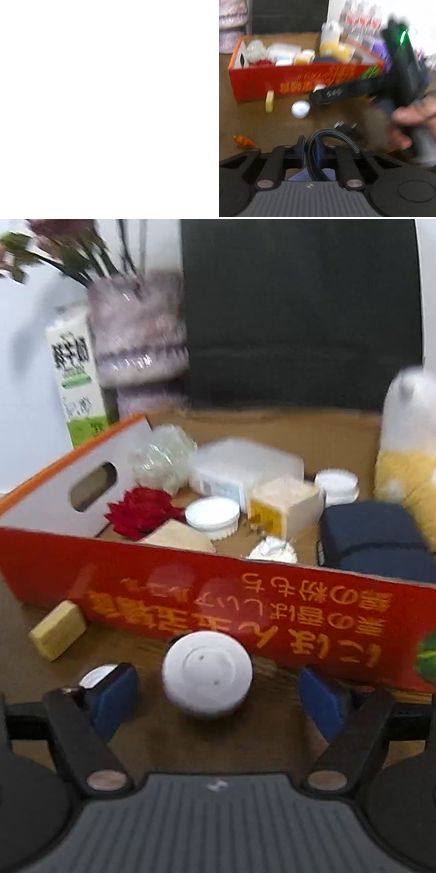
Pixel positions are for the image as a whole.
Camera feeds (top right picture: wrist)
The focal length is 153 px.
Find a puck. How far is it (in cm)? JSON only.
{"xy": [301, 109], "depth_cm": 25.4}
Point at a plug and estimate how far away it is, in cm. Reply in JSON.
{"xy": [344, 126], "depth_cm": 23.9}
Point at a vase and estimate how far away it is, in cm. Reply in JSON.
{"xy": [229, 20], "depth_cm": 37.5}
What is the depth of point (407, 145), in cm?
15.6
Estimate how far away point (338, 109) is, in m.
0.276
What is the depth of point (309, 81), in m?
0.279
